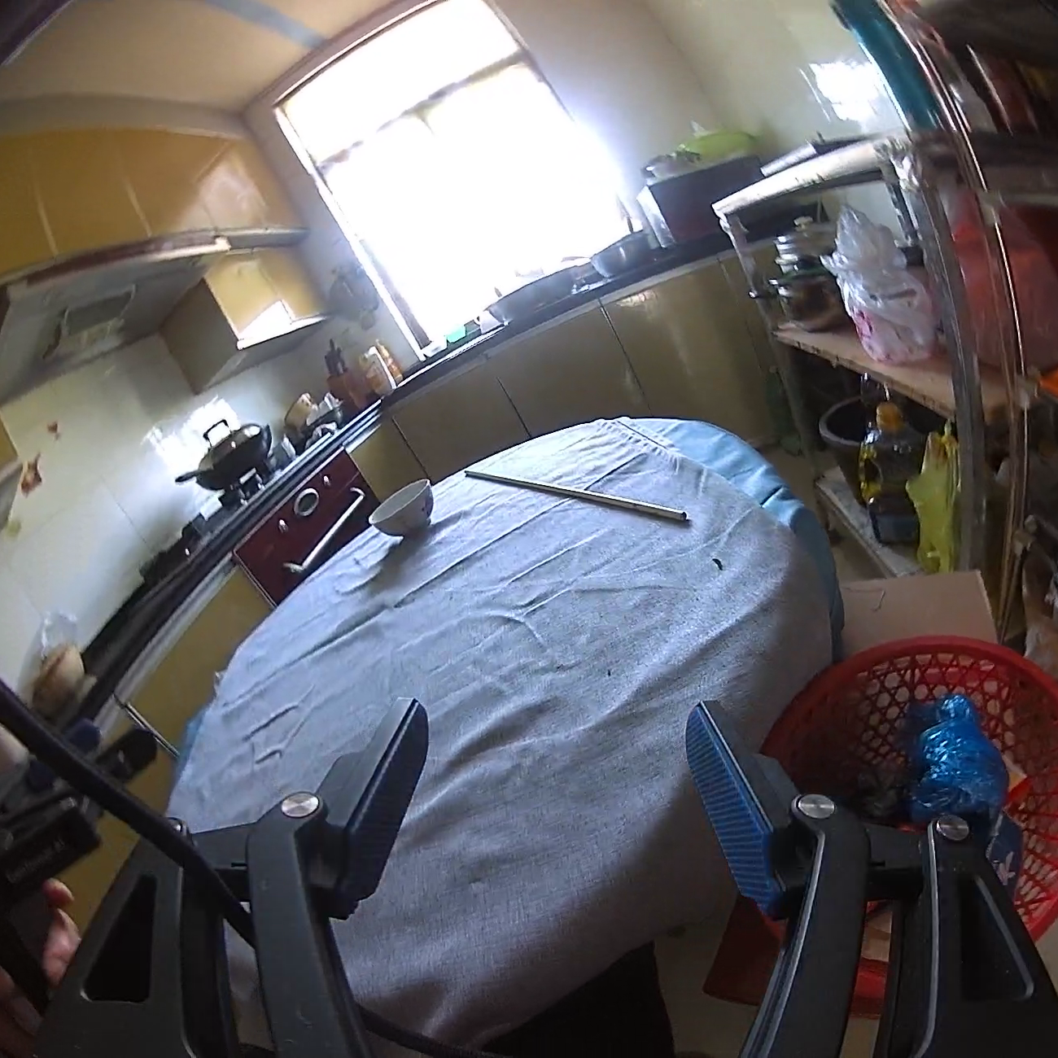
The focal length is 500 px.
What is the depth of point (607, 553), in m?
0.468
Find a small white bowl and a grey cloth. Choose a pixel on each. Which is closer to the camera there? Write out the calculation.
Small white bowl: at (405, 512), depth ≈ 73.4 cm
Grey cloth: at (559, 637), depth ≈ 40.1 cm
Depths: 40.1 < 73.4
Closer: grey cloth
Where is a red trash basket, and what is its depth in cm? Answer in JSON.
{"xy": [839, 729], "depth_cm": 30.3}
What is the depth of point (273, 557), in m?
1.023
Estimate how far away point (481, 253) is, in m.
1.910
